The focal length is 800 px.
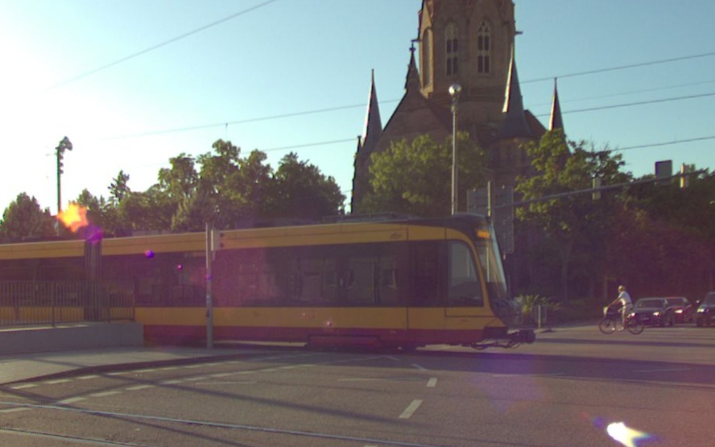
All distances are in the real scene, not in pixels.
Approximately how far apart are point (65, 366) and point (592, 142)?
150 feet

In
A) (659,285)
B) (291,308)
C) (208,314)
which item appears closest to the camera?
(291,308)

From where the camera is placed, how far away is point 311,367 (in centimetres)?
1598

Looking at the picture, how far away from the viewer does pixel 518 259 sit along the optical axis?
820 inches

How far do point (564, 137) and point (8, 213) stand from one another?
36.3 meters

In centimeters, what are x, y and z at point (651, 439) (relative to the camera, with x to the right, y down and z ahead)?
(281, 202, 794)

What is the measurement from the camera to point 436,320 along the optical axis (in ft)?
63.4

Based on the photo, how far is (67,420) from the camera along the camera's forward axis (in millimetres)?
9271

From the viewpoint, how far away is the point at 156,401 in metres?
10.7

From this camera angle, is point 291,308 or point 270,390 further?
point 291,308

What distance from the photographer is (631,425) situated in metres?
8.60

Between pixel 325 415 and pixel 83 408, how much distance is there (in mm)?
3349

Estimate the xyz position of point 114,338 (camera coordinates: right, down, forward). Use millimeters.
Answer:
(-6598, 3036, 21168)

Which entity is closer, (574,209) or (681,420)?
(681,420)

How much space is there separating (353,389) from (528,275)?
382 inches

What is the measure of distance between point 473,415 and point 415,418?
68cm

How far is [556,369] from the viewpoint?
15729mm

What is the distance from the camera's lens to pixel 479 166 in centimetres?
6873

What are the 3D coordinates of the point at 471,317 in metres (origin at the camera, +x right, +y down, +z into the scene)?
(2.62, 2.16, 19.06)

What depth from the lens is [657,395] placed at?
11127 millimetres

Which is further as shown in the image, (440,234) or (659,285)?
(659,285)

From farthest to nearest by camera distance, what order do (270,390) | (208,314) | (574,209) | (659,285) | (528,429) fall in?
(659,285) > (574,209) > (208,314) > (270,390) > (528,429)

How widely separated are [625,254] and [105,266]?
47437 mm
